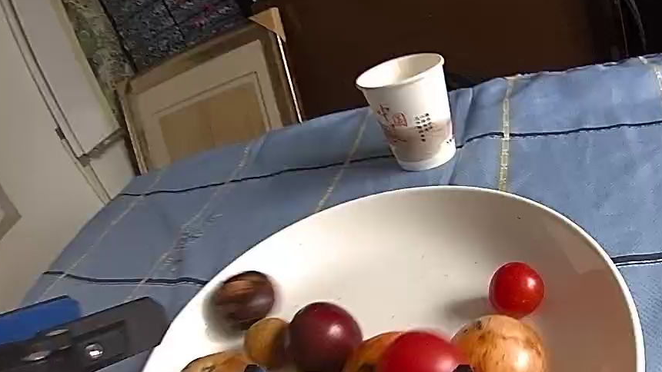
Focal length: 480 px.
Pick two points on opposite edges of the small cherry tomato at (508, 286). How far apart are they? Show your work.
Real size ≈ 2.8 cm
Endpoints: (490, 281), (544, 297)
Size in the image = √((544 − 490)² + (297 − 281)²) = 56 px
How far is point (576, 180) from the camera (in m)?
0.313
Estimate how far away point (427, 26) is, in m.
1.085
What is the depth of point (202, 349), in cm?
27.6
